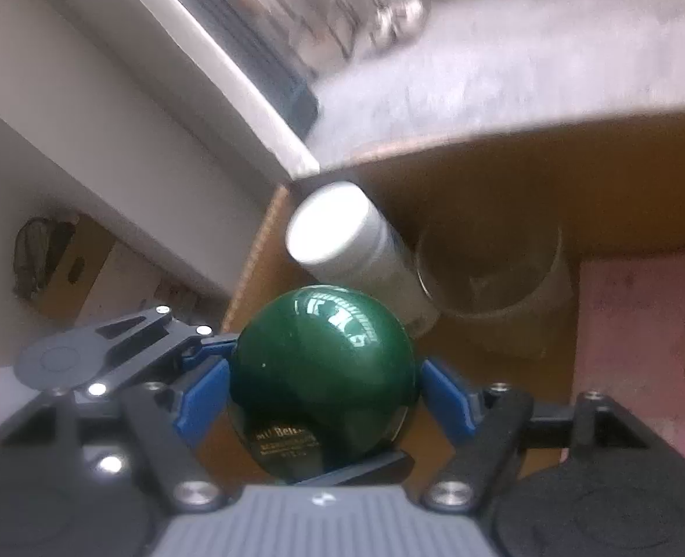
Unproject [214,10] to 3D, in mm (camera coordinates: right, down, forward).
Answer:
(-425, -908, 1217)

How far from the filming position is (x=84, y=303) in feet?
3.601

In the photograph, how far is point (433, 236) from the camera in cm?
22.6

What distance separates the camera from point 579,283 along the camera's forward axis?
233 millimetres

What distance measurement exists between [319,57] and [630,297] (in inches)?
72.84

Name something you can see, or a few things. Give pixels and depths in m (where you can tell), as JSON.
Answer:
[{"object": "glossy dark green ball-shaped jar", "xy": [322, 369], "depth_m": 0.132}, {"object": "clear glass", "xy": [490, 269]}, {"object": "open cardboard box", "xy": [577, 148], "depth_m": 0.164}, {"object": "pink picture sheet", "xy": [681, 362], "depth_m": 0.176}, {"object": "white cylindrical container", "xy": [345, 241], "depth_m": 0.211}]

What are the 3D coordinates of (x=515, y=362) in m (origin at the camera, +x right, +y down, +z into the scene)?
(0.104, 0.050, 0.242)

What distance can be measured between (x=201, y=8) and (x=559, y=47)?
3.746 ft

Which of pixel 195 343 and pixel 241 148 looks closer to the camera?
pixel 195 343

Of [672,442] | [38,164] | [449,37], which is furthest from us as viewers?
[449,37]

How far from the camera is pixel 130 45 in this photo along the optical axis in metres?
0.797

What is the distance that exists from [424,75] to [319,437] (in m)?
1.422

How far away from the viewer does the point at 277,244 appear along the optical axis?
0.821 feet

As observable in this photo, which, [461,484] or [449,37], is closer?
[461,484]

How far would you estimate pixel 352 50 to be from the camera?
1717 mm

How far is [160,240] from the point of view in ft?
3.466

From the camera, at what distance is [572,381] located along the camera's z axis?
8.45 inches

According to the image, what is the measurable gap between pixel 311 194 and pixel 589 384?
0.639ft
